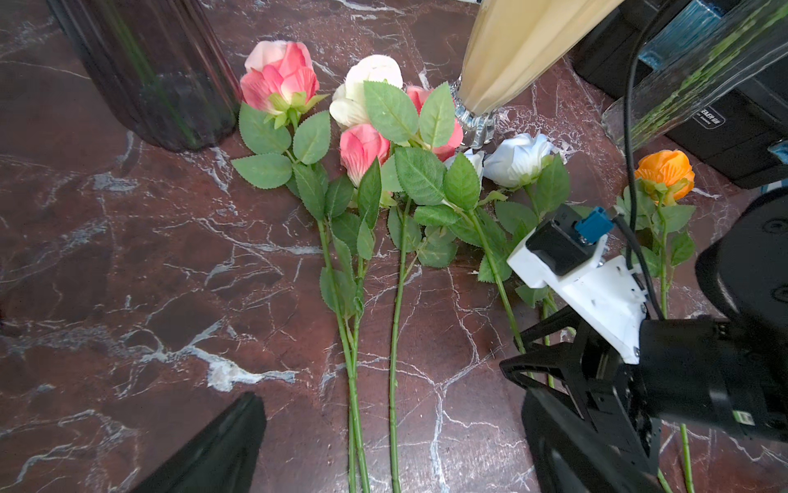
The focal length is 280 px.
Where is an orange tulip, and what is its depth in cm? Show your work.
Pixel: (663, 167)
Opposite edges: (661, 182), (680, 151)
Span in the image = √((680 − 661)² + (182 − 151)²) = 36 px
Actual span ≈ 5.1 cm
Distance = focal length × actual span ÷ span in the image = 280 × 5.1 ÷ 36 = 39.7 cm
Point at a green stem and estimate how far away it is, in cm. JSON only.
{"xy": [321, 226], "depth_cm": 26.8}
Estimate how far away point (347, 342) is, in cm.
24.5
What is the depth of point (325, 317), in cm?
25.3
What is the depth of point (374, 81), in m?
0.254
